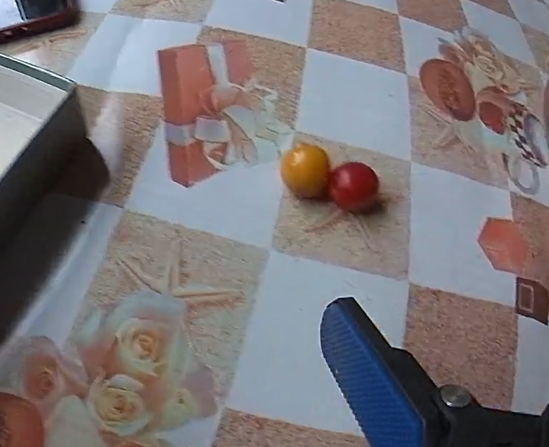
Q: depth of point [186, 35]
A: It's 23.8 cm away.
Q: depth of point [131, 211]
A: It's 17.9 cm away.
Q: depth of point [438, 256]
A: It's 19.6 cm away.
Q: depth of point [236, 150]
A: It's 20.4 cm away.
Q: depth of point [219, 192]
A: It's 19.2 cm away.
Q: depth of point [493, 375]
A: It's 17.3 cm away.
